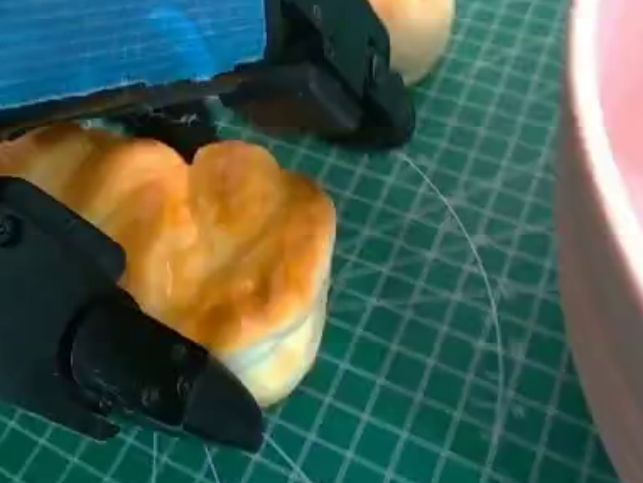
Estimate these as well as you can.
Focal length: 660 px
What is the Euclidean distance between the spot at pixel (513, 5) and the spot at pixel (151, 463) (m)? 0.191 meters
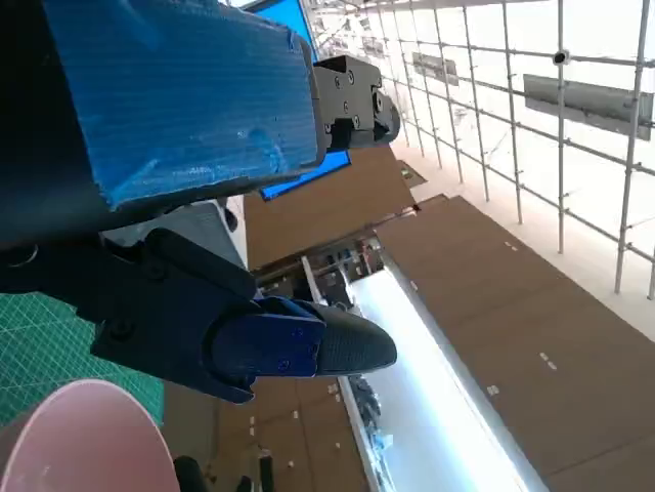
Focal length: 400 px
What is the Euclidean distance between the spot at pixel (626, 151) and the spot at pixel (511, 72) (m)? 1.208 meters
